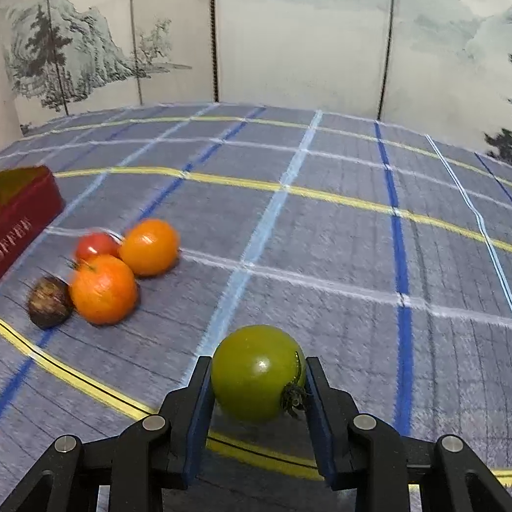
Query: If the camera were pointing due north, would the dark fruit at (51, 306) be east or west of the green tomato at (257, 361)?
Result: west
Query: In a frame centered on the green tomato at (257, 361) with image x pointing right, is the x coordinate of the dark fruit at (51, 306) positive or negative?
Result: negative
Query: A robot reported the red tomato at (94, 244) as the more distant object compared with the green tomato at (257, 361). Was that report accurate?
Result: yes
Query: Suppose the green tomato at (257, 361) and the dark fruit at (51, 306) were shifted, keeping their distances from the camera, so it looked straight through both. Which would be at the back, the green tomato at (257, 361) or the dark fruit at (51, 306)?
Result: the dark fruit
